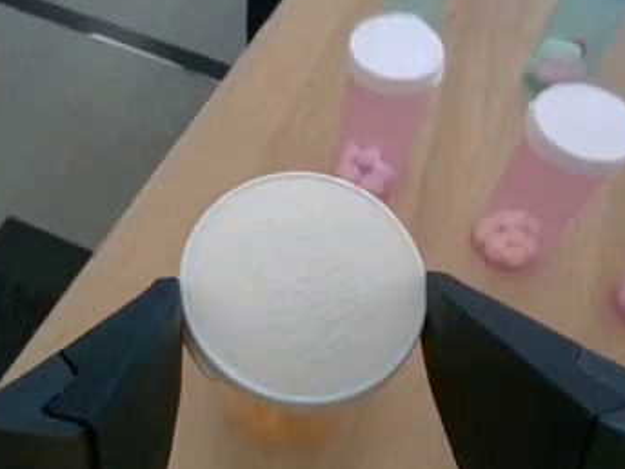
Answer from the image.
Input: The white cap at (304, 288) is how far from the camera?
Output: 9.8 cm
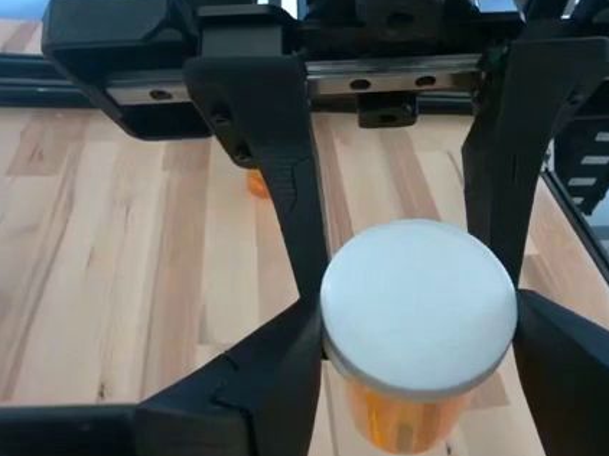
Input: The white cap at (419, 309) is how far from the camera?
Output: 9.7 cm
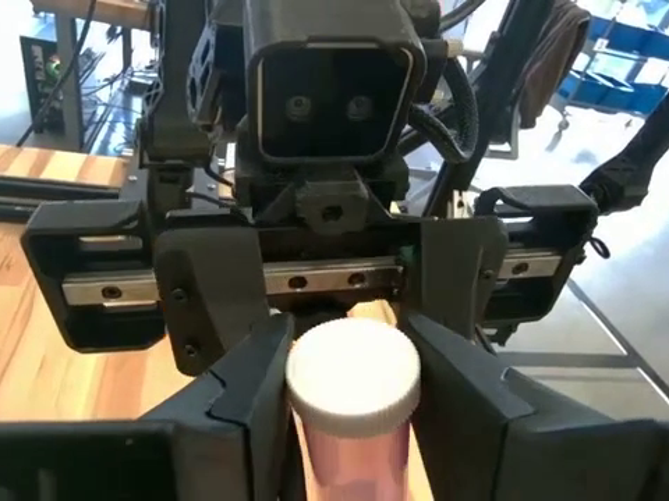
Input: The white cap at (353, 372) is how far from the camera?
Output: 8.2 cm
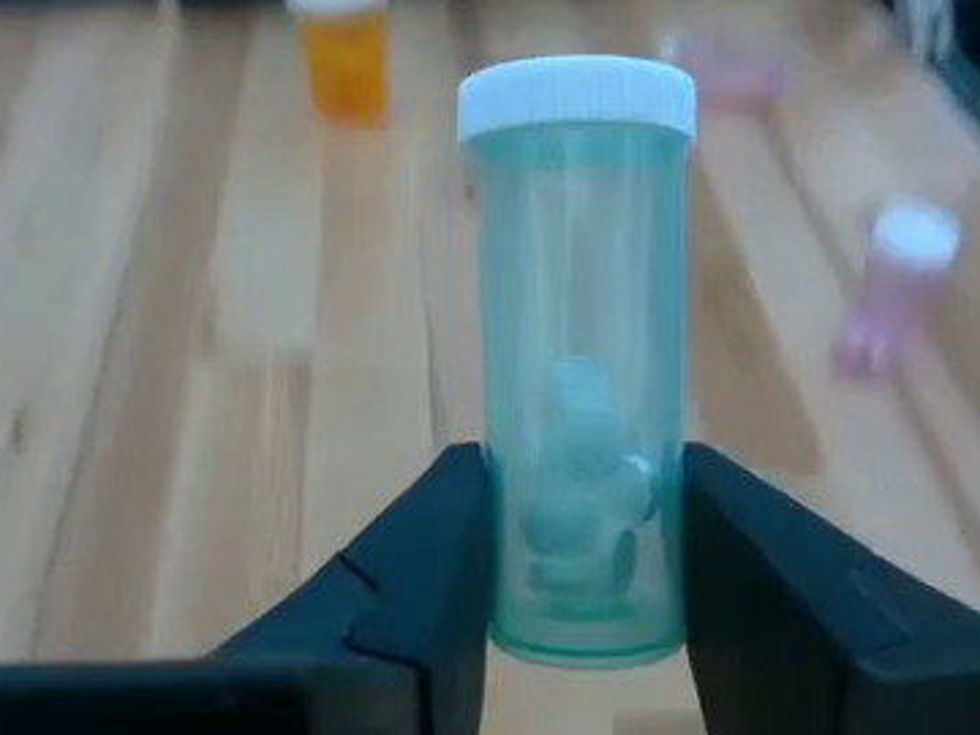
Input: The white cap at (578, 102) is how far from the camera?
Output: 9.5 cm
